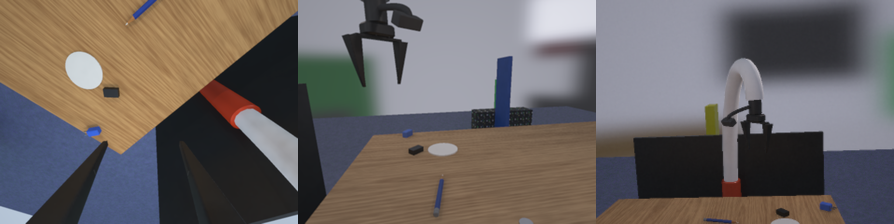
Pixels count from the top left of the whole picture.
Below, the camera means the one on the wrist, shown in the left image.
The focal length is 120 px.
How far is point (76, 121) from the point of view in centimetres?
42.3

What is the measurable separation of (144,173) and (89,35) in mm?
2084

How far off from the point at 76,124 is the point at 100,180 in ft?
6.982

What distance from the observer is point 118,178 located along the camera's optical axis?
207.0cm

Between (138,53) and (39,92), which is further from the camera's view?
(39,92)

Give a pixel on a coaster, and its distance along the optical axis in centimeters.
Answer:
[84,70], 32.9 centimeters

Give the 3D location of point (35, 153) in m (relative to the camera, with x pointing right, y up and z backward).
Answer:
(-1.706, -0.625, -1.791)

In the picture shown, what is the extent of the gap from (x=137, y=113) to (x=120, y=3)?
27.9cm

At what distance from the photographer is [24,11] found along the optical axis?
27.1cm

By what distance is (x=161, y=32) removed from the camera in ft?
0.936

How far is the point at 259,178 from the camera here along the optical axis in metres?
0.315

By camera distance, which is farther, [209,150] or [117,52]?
[209,150]

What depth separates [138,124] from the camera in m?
0.425

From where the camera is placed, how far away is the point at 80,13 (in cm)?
27.1

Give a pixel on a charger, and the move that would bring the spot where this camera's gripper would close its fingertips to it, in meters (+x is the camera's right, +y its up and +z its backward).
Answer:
(93,131), offset (-0.185, -0.028, -0.255)

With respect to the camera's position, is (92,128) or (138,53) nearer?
(138,53)

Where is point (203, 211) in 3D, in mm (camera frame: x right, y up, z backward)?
(39, -72, -87)

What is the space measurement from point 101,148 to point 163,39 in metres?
0.282

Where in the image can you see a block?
[111,92]

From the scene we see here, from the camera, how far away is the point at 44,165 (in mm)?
1935

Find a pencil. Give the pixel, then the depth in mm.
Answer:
(141, 10), 258 mm
